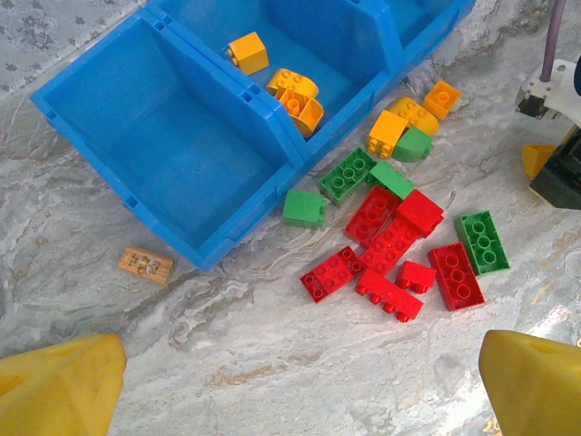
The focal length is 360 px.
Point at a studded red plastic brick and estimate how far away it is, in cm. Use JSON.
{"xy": [382, 202], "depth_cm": 38.9}
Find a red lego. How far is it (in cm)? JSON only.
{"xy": [460, 291], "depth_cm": 36.0}
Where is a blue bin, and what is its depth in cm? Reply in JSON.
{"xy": [201, 152], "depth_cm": 44.6}
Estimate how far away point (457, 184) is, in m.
0.41
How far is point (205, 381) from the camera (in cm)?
36.8
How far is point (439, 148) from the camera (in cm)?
42.3
